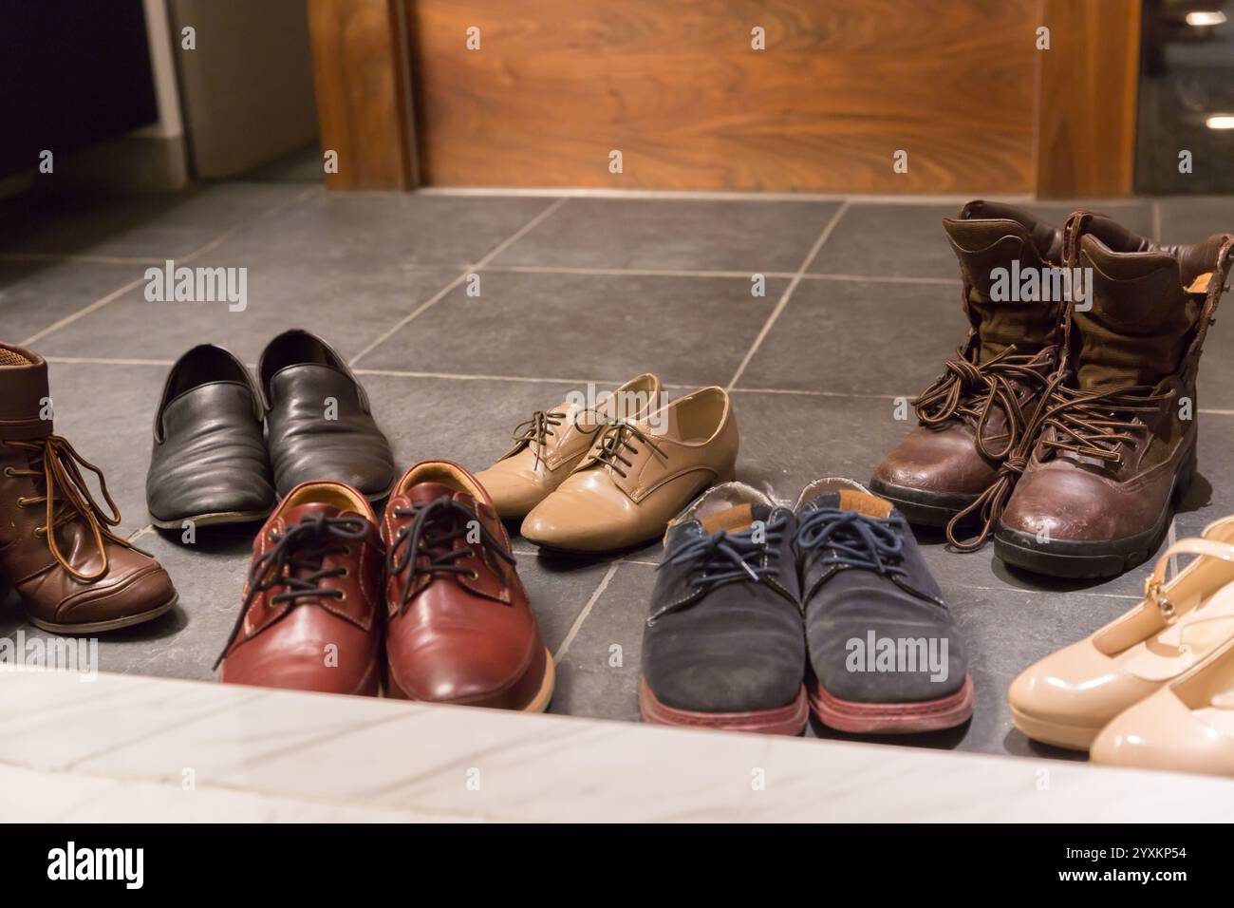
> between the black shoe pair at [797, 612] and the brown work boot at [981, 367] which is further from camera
The brown work boot.
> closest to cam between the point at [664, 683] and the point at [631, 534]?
The point at [664, 683].
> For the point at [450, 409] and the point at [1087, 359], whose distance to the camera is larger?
The point at [450, 409].
